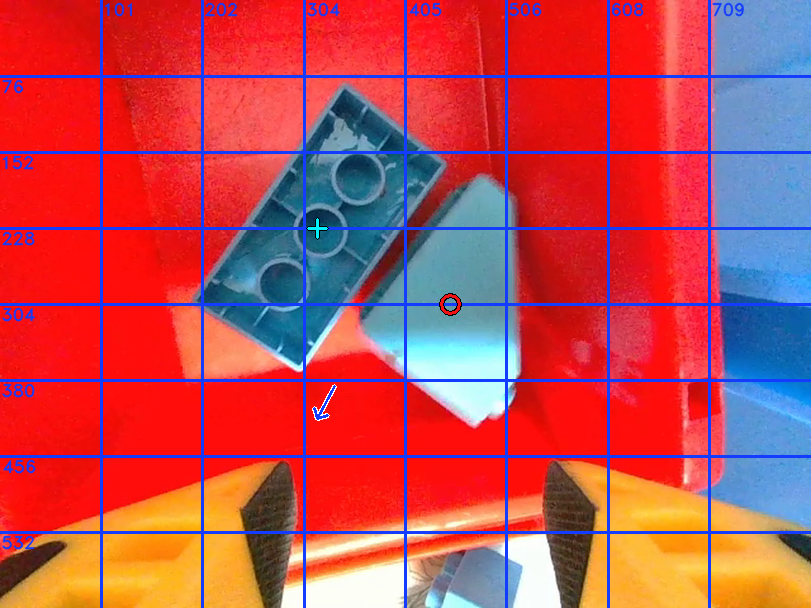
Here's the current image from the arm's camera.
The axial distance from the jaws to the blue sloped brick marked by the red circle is 37 mm.
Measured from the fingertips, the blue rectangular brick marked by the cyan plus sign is 64 mm away.
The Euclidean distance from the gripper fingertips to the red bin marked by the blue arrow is 63 mm.
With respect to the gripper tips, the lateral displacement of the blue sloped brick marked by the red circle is 8 mm to the right.
